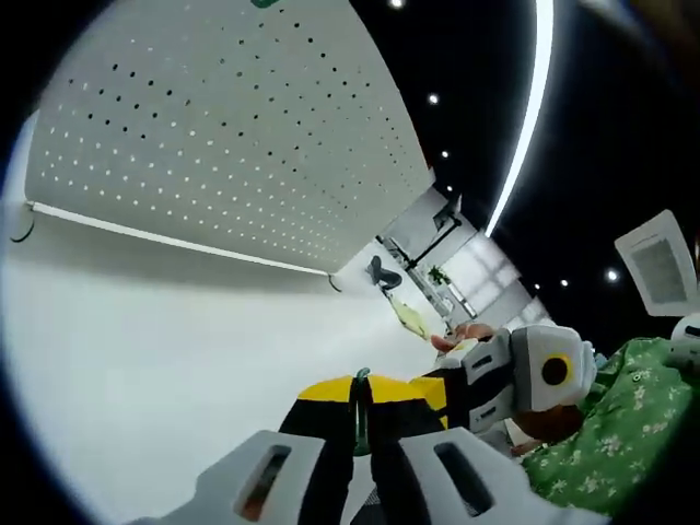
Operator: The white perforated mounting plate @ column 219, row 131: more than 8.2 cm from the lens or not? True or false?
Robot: true
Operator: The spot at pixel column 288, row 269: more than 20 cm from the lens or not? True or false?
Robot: true
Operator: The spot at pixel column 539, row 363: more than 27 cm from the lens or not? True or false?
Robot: false
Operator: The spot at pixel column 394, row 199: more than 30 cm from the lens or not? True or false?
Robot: true
